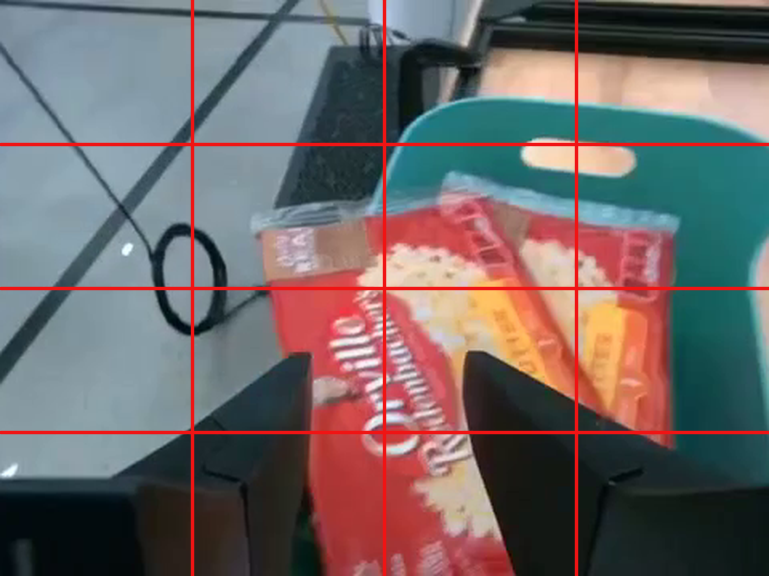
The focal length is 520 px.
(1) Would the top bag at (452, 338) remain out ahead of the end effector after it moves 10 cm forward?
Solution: No
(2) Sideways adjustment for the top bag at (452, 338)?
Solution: Right: 3.0 cm
